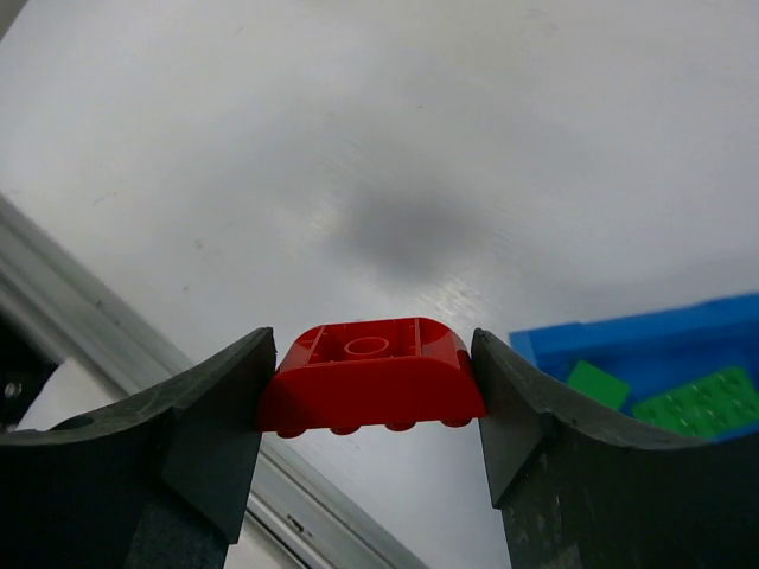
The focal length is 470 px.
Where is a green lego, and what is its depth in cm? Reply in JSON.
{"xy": [588, 379], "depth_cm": 27.6}
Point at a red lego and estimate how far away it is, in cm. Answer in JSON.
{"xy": [396, 373], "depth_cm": 12.3}
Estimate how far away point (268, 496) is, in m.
0.357
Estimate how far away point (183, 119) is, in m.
0.440
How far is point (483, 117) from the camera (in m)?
0.361
